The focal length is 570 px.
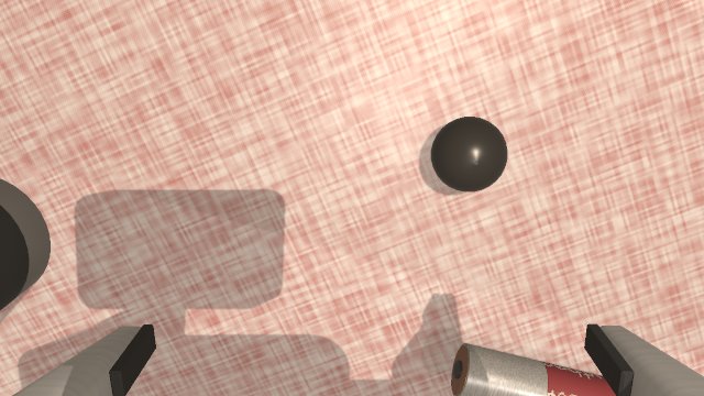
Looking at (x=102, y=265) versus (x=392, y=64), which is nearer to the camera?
(x=392, y=64)

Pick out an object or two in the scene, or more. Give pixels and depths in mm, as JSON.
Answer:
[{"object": "battery", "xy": [518, 376], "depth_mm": 211}, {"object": "ball", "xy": [469, 154], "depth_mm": 180}]

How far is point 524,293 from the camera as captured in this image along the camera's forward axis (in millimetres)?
221

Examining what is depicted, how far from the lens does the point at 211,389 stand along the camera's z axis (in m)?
0.235

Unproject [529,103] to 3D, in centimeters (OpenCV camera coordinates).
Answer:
(6.3, -3.3, 20.0)

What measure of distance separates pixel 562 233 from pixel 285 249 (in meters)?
0.105

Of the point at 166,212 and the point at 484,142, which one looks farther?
the point at 166,212

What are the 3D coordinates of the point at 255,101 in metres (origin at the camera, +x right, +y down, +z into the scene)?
(-0.034, -0.034, 0.201)

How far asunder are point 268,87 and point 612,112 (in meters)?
0.122

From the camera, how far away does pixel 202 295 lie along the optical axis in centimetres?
22.3

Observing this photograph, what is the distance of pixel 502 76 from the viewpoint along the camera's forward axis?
19.8 centimetres

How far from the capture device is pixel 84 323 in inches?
8.95

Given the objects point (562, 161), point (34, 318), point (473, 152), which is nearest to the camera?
point (473, 152)

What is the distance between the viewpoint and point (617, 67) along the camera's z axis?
7.73 inches

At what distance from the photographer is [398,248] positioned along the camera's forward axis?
0.216 m

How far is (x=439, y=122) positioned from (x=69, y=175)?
0.451 feet

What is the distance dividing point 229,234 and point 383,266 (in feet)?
0.198

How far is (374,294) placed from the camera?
222 millimetres
